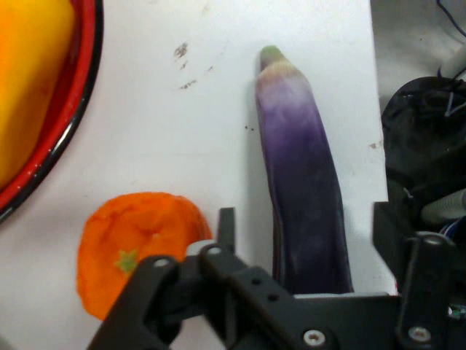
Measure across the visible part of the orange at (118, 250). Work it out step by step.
Physical span ≈ 5.1 cm
Endpoints: (76, 283), (186, 199)
Apparent span = √((186 − 76)² + (283 − 199)²) = 138 px
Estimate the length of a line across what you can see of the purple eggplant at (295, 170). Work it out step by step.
Physical span ≈ 3.2 cm
Endpoints: (267, 174), (334, 166)
Apparent span = √((334 − 267)² + (174 − 166)²) = 67 px
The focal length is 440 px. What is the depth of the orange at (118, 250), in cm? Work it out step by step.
Depth = focal length × physical span / apparent span = 440 × 5.1 / 138 = 16.3 cm
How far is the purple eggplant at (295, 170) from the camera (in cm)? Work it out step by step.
Depth = focal length × physical span / apparent span = 440 × 3.2 / 67 = 21.0 cm
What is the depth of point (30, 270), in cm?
22.5
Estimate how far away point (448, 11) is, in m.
0.87
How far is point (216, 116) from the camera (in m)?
0.24
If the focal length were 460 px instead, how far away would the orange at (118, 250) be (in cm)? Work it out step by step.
Depth = focal length × physical span / apparent span = 460 × 5.1 / 138 = 17.0 cm
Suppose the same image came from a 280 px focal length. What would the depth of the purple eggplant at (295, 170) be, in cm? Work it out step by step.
Depth = focal length × physical span / apparent span = 280 × 3.2 / 67 = 13.4 cm
